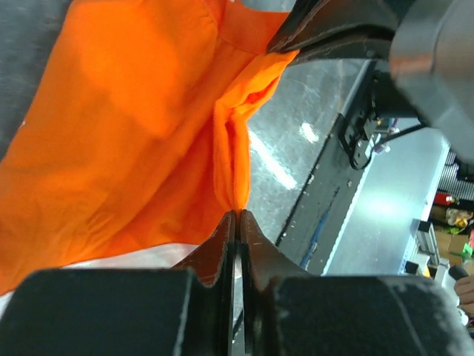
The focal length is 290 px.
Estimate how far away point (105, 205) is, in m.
0.169
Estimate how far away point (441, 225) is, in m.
3.419
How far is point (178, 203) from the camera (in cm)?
18.8
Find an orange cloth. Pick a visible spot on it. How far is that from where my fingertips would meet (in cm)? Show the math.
Where the fingertips would meet: at (238, 215), depth ≈ 14.9 cm
Orange cloth: at (126, 159), depth ≈ 17.2 cm
Forward = object depth - fingertip depth = 17.2 - 14.9 = 2.3 cm
Right of the fingertips ≈ -6.7 cm
Down from the fingertips ≈ -3.0 cm
Distance = √(forward² + right² + down²) = √(2.3² + (-6.7)² + (-3.0)²) = 7.7 cm
